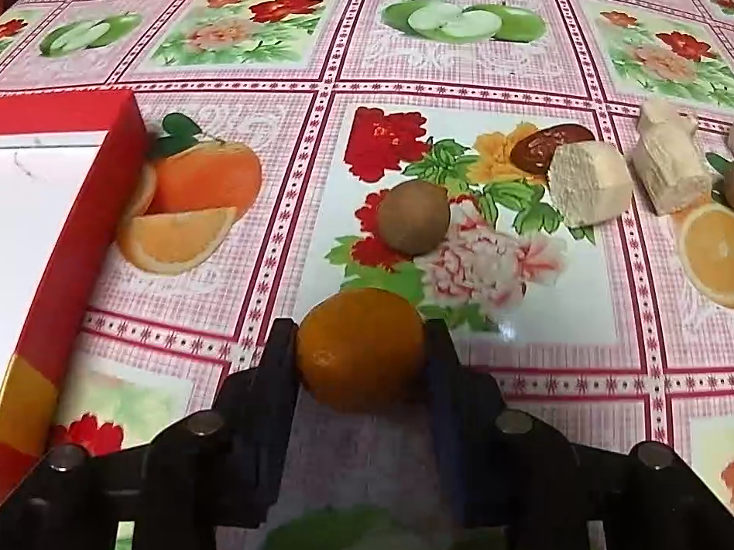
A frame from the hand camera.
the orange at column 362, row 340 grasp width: 0.029m
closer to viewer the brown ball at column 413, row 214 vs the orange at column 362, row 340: The orange
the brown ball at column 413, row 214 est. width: 0.020m
